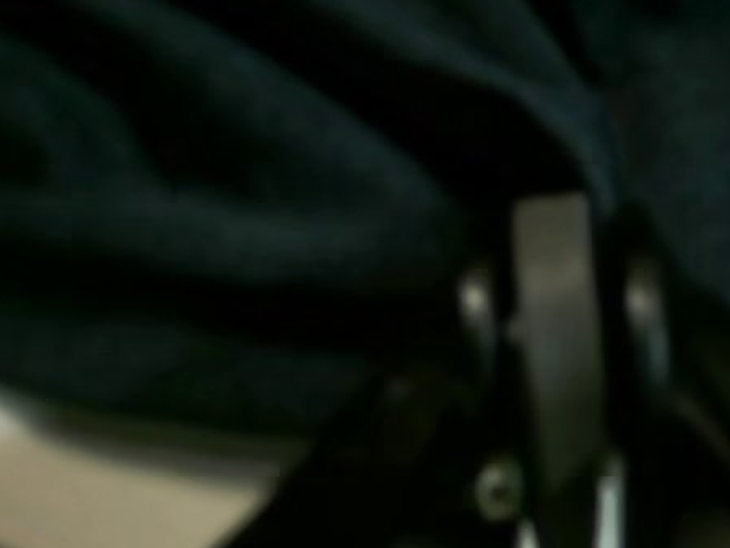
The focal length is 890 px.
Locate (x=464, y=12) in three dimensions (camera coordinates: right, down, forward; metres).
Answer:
(0.014, -0.036, 0.127)

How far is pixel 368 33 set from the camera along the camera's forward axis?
0.13 metres

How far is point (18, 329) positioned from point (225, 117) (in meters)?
0.04

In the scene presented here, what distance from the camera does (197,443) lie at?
0.14m

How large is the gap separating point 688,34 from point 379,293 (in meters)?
0.06

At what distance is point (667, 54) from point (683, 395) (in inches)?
2.54

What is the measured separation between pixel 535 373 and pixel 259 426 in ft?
0.16

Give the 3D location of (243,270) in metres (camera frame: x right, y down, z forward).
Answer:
(-0.015, 0.000, 0.129)

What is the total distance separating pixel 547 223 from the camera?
3.90 inches

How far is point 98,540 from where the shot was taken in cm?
14.9

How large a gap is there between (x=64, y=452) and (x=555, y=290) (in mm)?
91

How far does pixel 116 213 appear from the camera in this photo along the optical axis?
136mm

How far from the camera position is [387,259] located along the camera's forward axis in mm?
123

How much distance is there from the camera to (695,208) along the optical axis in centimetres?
11.9

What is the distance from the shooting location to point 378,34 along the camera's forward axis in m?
0.13

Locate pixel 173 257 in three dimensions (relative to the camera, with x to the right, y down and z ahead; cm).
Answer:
(-2.5, -0.2, 13.2)

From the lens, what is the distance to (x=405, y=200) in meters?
0.13
